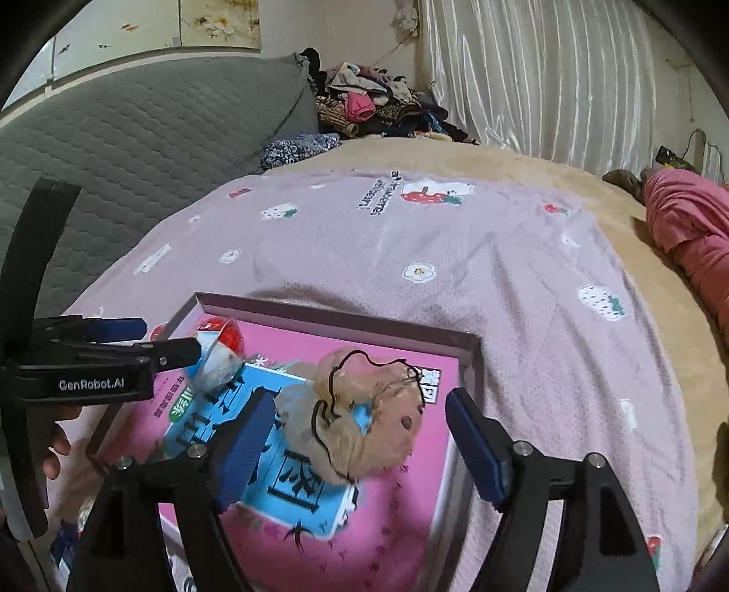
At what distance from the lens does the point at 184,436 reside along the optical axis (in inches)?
7.51

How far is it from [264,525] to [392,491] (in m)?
0.091

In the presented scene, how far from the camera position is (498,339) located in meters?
0.231

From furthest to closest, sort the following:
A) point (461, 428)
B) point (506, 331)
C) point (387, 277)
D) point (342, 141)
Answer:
point (342, 141)
point (387, 277)
point (506, 331)
point (461, 428)

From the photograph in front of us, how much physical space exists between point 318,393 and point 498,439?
0.111 metres

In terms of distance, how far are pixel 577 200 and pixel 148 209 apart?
1151mm

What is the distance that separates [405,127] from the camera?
1.325 meters

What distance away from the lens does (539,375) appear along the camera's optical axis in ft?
0.657

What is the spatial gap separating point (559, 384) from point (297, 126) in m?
1.446

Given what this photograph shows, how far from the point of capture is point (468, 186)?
0.529m

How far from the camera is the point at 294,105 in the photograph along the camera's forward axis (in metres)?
1.064

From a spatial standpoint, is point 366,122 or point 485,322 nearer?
point 485,322

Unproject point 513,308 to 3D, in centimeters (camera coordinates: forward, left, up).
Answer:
(25.2, -15.2, 0.9)

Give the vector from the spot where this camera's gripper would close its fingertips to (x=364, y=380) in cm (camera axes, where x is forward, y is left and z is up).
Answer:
(5.1, 0.0, -0.4)

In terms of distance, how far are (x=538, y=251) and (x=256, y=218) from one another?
0.472 meters

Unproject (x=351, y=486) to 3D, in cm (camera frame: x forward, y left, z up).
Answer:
(16.2, 0.7, -11.1)

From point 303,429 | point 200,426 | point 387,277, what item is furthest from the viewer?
point 387,277

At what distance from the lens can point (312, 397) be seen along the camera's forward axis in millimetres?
156

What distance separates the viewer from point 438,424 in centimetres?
18.7

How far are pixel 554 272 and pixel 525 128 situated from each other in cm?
213.3

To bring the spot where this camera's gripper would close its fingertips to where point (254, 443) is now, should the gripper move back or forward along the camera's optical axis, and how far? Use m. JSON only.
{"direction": "back", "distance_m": 0.041}

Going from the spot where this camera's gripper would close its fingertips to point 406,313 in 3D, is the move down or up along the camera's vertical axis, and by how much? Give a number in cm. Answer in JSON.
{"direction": "up", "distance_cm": 4.1}

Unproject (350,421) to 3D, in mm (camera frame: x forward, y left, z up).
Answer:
(145, 6, -56)

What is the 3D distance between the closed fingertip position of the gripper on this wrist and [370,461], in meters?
0.042

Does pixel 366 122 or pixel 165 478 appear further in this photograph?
pixel 366 122

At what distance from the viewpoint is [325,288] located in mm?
295

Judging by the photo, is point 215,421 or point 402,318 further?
point 402,318
